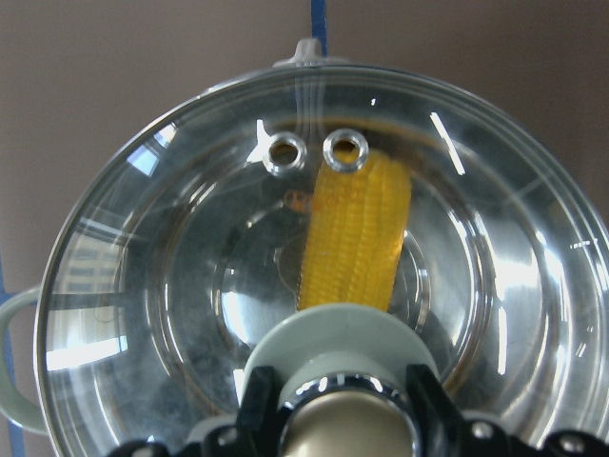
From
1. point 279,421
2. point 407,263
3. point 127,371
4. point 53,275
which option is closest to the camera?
point 279,421

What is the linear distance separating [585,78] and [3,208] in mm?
414

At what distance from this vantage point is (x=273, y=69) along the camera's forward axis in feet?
0.578

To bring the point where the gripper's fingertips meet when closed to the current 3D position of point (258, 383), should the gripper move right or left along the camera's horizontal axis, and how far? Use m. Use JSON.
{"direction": "left", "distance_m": 0.027}

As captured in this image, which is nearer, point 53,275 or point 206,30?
point 53,275

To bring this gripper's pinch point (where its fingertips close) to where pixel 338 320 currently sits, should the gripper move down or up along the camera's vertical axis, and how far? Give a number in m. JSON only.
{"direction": "up", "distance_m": 0.028}

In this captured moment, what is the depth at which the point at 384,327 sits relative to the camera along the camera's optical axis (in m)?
0.151

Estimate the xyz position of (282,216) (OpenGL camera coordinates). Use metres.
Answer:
(-0.017, 0.005, -0.269)

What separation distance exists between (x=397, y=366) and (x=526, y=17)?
26.5cm

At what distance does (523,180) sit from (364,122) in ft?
0.238

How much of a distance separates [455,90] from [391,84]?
25 mm

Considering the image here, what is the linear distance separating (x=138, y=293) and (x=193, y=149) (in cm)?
8.0

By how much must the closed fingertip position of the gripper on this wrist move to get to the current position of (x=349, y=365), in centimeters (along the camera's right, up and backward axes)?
(0.1, 1.7, 2.3)

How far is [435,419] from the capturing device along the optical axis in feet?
0.401

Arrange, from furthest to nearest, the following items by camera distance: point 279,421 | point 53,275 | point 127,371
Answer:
point 127,371, point 53,275, point 279,421

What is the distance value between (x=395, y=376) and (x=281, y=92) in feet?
0.392

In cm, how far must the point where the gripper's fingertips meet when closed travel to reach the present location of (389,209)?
9.2

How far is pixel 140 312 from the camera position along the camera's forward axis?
22.2cm

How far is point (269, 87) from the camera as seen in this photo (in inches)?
7.13

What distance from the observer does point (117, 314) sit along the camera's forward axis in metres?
0.208

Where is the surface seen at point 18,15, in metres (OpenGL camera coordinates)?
(-0.195, 0.140, -0.291)

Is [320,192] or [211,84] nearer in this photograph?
[320,192]

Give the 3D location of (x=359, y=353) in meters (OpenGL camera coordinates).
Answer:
(0.016, -0.043, -0.146)

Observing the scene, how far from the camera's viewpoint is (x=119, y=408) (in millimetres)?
201

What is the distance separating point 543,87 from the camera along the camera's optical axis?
0.301 meters

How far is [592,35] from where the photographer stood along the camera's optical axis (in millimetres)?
297

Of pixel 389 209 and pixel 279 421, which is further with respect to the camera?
pixel 389 209
